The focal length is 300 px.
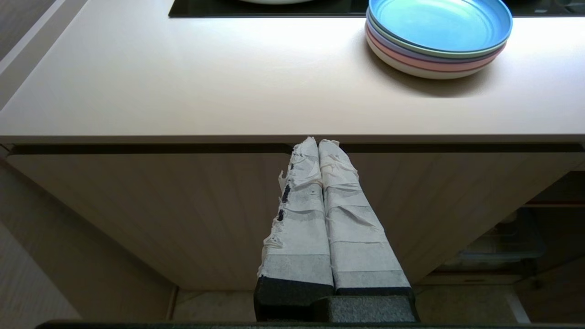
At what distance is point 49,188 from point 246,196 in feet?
1.076

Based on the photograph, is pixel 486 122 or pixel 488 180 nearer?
pixel 486 122

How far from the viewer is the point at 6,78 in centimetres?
41.8

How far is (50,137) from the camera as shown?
1.257 feet

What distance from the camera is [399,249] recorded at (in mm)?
733

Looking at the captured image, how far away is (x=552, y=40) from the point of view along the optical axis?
1.623ft

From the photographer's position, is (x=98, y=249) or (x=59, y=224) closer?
(x=59, y=224)

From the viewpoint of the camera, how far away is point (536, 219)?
99.3 cm

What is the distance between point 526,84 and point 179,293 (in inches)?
47.31

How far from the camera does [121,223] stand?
60.3cm

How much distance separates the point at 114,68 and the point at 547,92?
25.28 inches

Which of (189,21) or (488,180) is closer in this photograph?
(488,180)

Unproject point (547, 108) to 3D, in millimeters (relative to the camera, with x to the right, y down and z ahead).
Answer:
(347, -83, 405)

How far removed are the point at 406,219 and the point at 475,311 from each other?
0.832 m

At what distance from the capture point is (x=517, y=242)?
38.66 inches

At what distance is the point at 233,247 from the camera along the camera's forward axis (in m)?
0.716

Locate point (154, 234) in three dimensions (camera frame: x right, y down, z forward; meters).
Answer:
(-0.310, 0.147, 0.653)

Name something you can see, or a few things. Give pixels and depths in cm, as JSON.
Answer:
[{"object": "cabinet", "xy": [183, 214], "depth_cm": 56.4}]
